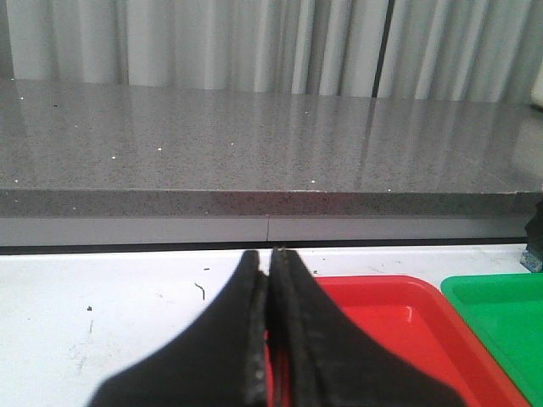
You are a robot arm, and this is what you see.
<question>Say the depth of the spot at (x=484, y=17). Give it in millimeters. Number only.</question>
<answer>1206</answer>
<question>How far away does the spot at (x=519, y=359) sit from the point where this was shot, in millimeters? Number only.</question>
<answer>443</answer>
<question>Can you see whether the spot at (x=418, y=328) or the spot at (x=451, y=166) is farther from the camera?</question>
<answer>spot at (x=451, y=166)</answer>
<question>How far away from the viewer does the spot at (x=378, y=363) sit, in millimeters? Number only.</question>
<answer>68</answer>
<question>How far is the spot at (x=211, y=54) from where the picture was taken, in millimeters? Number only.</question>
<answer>1115</answer>
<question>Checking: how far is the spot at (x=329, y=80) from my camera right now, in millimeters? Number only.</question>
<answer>1213</answer>
